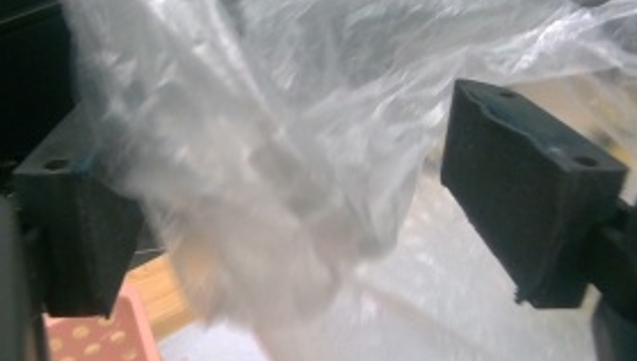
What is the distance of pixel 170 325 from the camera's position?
1.154 feet

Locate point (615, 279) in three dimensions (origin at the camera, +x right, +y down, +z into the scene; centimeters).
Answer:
(4.3, 1.4, 7.6)

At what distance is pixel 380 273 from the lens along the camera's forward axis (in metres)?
0.348

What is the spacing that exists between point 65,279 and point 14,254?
0.016 meters

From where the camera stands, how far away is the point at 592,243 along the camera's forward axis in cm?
8.0

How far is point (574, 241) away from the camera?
0.081 meters

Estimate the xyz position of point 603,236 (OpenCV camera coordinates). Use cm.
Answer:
(4.2, 0.8, 7.8)

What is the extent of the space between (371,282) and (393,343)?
0.154 ft

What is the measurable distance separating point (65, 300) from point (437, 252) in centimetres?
30.1

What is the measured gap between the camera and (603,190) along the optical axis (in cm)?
7.9

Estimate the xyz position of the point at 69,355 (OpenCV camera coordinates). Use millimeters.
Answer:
(-138, 97, 269)

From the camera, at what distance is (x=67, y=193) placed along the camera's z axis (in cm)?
7.2

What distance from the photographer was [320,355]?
1.035ft

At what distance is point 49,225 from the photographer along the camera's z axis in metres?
0.073

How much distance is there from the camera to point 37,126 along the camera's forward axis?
154.8 cm

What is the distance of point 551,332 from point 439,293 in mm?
64
